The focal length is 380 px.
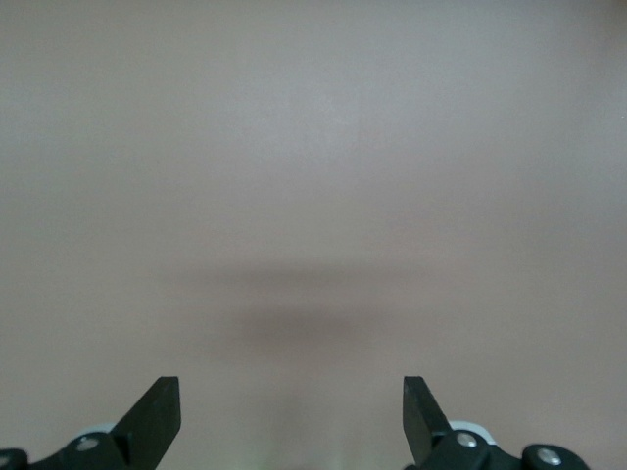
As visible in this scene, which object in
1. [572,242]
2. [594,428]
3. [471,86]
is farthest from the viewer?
[594,428]

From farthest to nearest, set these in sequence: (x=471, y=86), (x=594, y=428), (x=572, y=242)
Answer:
(x=594, y=428)
(x=572, y=242)
(x=471, y=86)

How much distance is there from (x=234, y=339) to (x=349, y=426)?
10.11 inches

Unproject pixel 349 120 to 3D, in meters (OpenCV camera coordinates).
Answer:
(0.051, -0.183, 0.587)

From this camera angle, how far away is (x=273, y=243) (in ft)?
2.031

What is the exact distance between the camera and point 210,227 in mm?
616

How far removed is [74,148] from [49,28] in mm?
176

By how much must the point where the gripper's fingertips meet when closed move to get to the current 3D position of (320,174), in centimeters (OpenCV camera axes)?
(1.7, -16.4, 43.7)

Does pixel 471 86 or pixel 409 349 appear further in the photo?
pixel 409 349

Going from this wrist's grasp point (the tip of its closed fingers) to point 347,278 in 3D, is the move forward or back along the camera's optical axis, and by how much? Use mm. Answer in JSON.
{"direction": "forward", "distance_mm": 463}

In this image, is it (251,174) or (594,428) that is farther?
(594,428)

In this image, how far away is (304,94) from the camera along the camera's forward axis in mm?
581

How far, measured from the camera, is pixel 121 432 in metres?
0.113

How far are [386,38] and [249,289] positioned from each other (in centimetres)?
44.6

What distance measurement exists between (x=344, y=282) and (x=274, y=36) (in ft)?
1.300

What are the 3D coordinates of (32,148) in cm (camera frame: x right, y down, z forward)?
(-44.9, -14.4, 59.6)

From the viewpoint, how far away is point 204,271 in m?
0.627

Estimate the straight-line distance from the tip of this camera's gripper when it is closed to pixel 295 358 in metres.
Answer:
0.508

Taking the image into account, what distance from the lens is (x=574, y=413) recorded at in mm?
663

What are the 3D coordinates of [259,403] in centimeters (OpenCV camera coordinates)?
(-10.1, 29.0, 66.5)

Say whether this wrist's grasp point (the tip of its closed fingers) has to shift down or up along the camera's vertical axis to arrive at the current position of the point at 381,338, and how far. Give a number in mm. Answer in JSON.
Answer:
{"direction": "down", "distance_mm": 106}

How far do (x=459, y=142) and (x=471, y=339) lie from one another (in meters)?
0.328

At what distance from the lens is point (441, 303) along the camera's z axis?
2.078ft

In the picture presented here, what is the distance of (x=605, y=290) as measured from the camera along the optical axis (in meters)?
0.629

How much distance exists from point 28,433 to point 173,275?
1.316 feet

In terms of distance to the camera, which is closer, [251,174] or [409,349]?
[251,174]

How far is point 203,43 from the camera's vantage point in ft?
1.868
